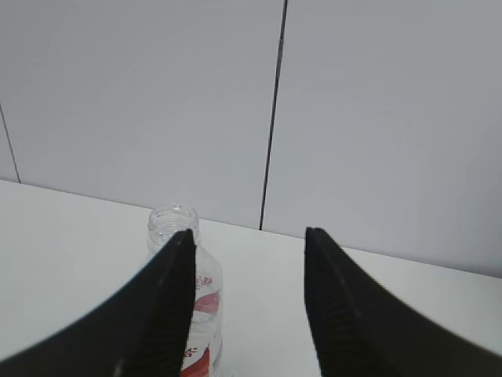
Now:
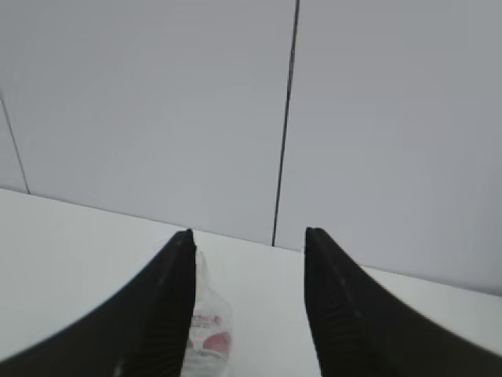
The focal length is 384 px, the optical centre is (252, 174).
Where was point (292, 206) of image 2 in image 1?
[279, 192]
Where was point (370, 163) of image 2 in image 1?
[353, 149]
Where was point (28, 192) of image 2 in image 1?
[19, 181]
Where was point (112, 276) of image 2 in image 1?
[106, 259]
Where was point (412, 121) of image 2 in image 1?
[391, 109]
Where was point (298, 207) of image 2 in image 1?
[285, 193]
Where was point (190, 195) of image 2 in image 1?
[182, 183]
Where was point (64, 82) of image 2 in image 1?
[59, 71]
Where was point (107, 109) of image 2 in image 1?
[101, 98]
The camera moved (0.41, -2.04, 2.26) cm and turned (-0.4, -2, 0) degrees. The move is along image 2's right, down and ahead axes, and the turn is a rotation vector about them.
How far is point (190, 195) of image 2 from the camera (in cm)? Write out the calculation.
Same point in image 1: (182, 183)
Lens distortion: small
With the camera's turn undone = (182, 183) rotated by (0.4, 2, 0) degrees = (196, 180)
Disparity in y = 180 - 195 = -15 px
Pixels from centre = 180 - 174 = 6 px
Depth = (focal length * move down - pixels from centre * move ahead) / disparity = (384 * (-2.04) - 6 * 2.26) / (-15) = (-783.36 - 13.56) / (-15) = -796.92 / (-15) = 53.1 cm
